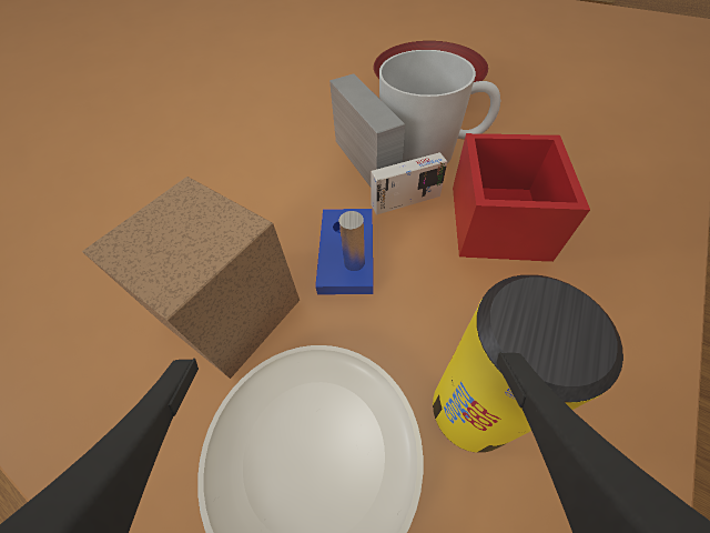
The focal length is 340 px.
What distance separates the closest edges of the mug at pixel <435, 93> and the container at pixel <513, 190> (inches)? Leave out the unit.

1.1

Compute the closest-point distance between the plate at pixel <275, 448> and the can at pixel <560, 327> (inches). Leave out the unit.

0.6

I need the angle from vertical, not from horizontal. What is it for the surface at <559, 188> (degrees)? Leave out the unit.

0

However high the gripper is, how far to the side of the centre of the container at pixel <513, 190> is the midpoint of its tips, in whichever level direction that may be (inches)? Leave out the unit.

9.3

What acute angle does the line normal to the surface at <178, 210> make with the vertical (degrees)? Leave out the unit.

0

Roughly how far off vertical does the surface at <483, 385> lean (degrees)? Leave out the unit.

0

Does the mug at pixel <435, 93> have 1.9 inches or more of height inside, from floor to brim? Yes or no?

Yes

